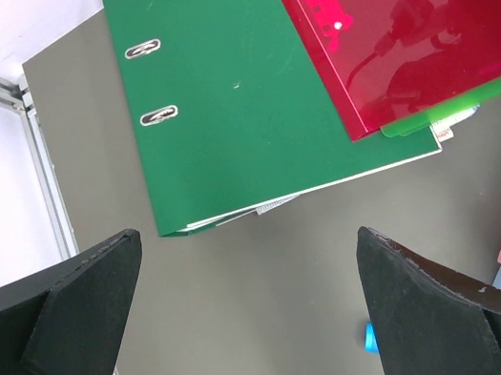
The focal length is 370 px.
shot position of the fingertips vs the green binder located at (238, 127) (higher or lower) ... Lower.
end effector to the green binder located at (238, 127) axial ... 20 cm.
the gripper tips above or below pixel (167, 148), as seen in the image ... Below.
